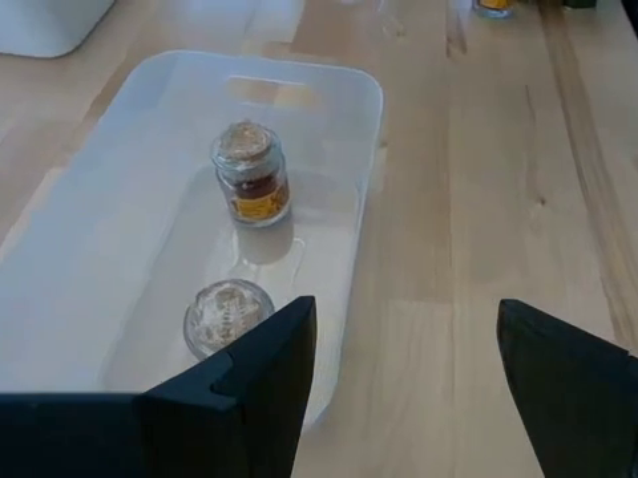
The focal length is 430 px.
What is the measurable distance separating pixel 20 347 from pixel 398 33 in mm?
375

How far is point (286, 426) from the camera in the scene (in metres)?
0.081

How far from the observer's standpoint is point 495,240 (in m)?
0.270

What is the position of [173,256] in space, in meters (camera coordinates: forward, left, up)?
(0.275, 0.089, -0.011)

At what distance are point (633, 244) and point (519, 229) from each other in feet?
0.247

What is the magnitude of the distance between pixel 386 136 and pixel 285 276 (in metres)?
0.137

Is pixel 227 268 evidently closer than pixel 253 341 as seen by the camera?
No

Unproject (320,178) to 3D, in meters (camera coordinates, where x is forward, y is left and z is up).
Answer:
(0.304, -0.002, 0.042)

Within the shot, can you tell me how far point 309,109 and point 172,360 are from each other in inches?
6.85

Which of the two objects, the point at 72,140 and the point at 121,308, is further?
the point at 72,140

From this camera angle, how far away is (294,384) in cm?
8.4

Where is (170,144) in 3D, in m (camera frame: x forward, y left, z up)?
(0.329, 0.108, 0.070)

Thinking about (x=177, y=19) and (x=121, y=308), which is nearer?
(x=121, y=308)

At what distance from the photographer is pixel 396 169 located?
1.005 feet

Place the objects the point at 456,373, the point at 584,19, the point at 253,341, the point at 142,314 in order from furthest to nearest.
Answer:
the point at 584,19 → the point at 142,314 → the point at 456,373 → the point at 253,341

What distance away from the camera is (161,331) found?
0.814 ft

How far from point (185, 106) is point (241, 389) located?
25.5 centimetres

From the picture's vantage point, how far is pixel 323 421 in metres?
0.217

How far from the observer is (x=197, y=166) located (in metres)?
0.315

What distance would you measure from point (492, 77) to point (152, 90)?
270mm

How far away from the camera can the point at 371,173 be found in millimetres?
305

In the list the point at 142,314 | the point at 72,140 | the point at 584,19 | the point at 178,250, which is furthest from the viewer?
the point at 584,19

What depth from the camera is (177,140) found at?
328 millimetres
